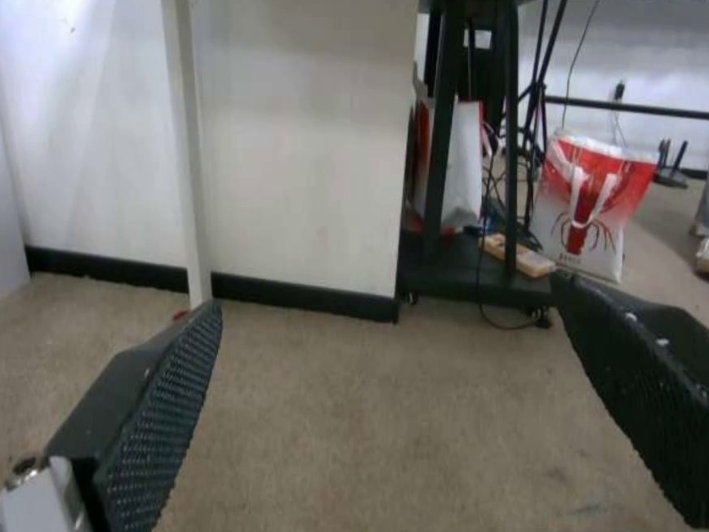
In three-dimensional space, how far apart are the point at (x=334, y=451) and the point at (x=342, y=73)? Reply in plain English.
They're about 0.544 m apart.
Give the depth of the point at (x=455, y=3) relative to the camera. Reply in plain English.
The camera is 0.865 m from the point at (x=455, y=3).
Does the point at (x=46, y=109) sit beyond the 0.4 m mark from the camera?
yep
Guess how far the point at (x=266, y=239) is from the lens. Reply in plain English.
Somewhere near 0.929 m.
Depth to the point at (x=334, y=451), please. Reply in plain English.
It's roughly 0.647 m from the lens.
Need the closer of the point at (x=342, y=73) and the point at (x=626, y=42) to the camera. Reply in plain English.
Pretty sure it's the point at (x=342, y=73).
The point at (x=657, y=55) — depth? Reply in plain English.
Approximately 2.609 m.
